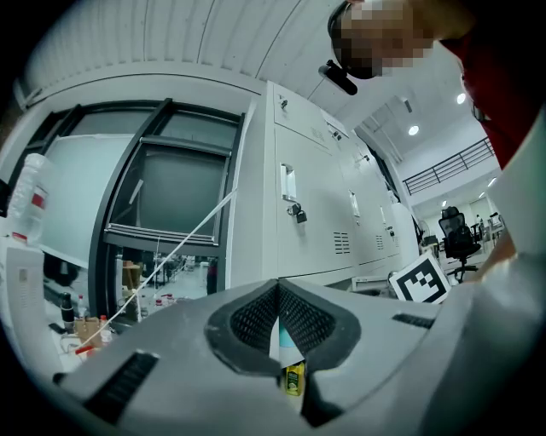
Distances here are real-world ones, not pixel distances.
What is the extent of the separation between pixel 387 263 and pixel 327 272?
0.441m

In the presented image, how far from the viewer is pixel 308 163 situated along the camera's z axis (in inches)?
14.83

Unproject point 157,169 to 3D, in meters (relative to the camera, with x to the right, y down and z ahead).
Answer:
(-1.006, -0.412, 0.845)

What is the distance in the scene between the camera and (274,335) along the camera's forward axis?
18.8 cm

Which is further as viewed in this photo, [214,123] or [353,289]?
[214,123]

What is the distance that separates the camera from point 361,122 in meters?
1.389

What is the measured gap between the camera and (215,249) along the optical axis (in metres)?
0.824

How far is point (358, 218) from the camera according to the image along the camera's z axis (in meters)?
0.422

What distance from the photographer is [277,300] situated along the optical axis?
0.098 m

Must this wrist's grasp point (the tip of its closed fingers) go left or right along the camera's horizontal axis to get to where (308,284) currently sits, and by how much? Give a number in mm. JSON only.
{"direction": "right", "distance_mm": 20}

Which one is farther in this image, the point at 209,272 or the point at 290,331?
the point at 209,272

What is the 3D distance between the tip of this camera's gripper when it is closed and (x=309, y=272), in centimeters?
18.1

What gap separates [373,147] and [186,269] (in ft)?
20.859

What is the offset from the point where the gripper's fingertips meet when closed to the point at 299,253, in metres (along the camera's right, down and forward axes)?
(0.047, 0.025, 0.156)

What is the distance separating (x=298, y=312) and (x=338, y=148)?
658 millimetres

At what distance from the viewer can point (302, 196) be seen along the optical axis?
0.320 m

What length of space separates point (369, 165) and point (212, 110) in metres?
1.730

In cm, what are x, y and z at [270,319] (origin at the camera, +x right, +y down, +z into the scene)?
(-0.3, 8.5, 8.9)

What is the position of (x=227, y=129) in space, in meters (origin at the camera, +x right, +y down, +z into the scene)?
(-0.572, -1.073, 1.342)

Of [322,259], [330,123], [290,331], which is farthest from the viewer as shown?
[330,123]

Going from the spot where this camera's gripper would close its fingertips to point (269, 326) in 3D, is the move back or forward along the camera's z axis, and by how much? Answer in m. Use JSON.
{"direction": "back", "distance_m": 0.024}

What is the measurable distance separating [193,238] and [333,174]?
87.8 centimetres

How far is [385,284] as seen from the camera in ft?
0.869

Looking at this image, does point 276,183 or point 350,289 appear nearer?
point 276,183

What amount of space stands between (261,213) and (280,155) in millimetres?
178

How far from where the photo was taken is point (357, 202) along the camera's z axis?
1.490 feet

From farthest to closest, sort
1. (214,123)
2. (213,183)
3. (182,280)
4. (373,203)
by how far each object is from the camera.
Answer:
1. (214,123)
2. (213,183)
3. (182,280)
4. (373,203)
